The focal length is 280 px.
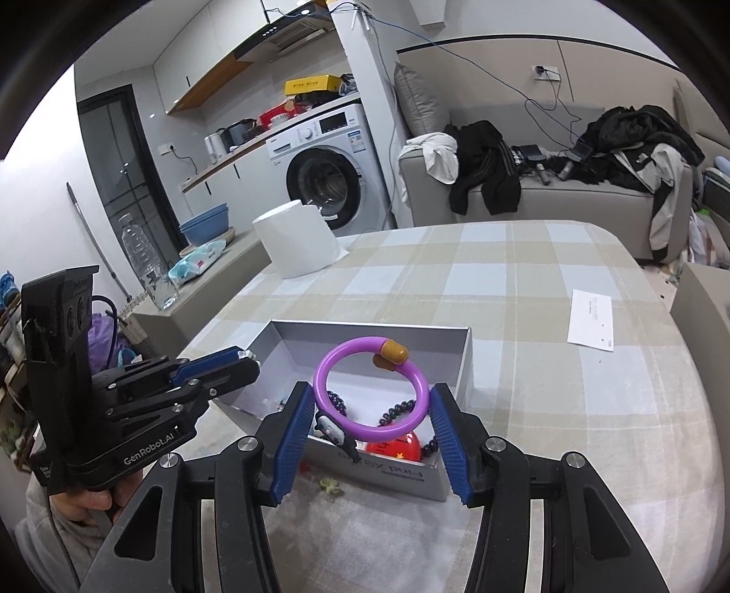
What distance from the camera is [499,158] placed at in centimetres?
99.4

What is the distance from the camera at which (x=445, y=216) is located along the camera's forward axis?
106.9 cm

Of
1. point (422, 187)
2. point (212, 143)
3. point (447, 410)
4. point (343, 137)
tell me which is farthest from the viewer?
point (212, 143)

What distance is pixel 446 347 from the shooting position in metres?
0.19

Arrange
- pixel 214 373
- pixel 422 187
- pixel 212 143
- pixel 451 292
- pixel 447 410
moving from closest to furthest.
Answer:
pixel 447 410 < pixel 214 373 < pixel 451 292 < pixel 422 187 < pixel 212 143

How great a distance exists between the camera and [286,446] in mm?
78

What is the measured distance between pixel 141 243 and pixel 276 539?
56.7 centimetres

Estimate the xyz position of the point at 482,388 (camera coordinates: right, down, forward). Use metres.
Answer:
(0.087, 0.057, 0.208)

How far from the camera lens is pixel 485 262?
35.7 centimetres

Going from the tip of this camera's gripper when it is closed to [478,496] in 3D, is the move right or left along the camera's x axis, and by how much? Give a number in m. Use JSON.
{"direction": "right", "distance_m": 0.026}

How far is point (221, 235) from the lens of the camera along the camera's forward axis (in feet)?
2.25

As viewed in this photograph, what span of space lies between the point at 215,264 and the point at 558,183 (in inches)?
46.98

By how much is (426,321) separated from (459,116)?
1.53m

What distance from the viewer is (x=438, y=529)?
0.13m

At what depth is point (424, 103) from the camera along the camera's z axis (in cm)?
104.7

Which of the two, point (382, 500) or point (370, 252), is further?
point (370, 252)

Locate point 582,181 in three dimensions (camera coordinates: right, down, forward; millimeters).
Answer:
(849, -547, 807)

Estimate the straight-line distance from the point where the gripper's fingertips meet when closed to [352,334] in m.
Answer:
0.10

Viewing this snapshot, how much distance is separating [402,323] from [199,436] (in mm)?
257

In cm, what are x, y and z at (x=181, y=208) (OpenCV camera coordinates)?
(-161.4, -90.7, 183.5)

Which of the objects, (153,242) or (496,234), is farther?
(153,242)

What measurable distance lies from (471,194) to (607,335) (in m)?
0.93

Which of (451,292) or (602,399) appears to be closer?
(602,399)

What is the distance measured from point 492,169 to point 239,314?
3.551 feet

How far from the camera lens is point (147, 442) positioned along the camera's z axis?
0.09m

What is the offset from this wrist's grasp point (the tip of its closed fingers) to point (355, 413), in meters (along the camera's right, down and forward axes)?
(-0.016, 0.043, 0.093)

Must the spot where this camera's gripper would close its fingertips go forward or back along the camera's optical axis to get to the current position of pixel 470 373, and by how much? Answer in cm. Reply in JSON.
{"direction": "forward", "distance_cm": 5.2}
